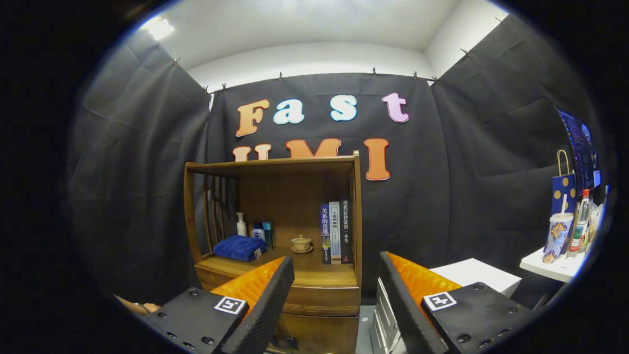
Is it the case that the spot at pixel column 315, row 98 lies farther from the camera than the teacup @ column 301, row 244? Answer yes or no.

yes

is the spot at pixel column 262, row 222 behind the blue towel @ column 239, row 248 depth-wise
Answer yes or no.

yes

how far away is the spot at pixel column 331, row 233 from the camera in this shot
No need to be exact.

61 cm

Is it more than 50 cm from the camera to the spot at pixel column 388, row 187? Answer yes or no.

yes

